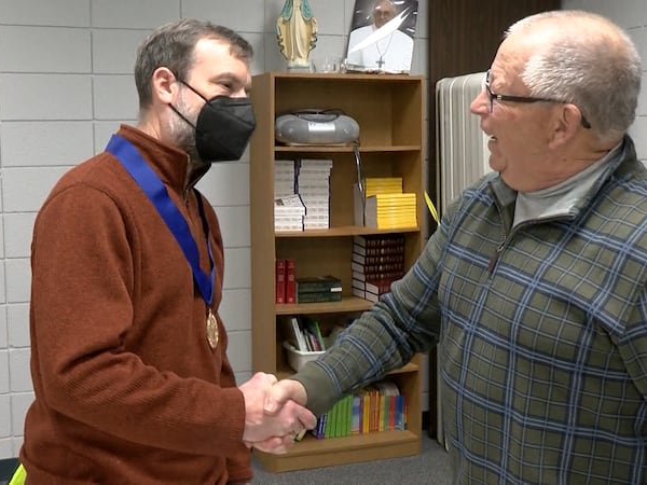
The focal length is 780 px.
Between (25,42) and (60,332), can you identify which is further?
(25,42)

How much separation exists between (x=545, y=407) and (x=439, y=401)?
8.78ft

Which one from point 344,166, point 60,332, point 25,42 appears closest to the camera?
point 60,332

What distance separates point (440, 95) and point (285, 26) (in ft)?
3.00

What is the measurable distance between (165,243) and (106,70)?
7.14 feet

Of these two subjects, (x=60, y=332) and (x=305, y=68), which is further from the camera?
(x=305, y=68)

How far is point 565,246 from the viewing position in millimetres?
1508

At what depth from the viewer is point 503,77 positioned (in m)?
1.57

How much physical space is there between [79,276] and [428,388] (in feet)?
10.3

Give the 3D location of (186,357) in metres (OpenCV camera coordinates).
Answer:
(-0.30, 0.25, 1.68)

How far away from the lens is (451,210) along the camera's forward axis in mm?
1839

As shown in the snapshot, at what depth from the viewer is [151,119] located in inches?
73.1

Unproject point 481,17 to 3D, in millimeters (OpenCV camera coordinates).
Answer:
(843, -1202, 4204)

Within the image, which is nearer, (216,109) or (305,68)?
(216,109)

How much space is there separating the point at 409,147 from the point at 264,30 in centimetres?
92

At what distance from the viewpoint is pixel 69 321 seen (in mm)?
1449

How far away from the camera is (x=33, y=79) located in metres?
3.43

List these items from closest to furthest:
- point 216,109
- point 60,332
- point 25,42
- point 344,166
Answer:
point 60,332
point 216,109
point 25,42
point 344,166

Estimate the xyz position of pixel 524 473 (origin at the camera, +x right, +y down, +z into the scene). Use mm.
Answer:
(389, 448, 1527)

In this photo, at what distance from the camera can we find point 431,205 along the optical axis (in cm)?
404

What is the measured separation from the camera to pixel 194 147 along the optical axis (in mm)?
1881

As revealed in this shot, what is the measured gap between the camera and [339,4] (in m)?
3.95

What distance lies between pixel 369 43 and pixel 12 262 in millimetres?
1988
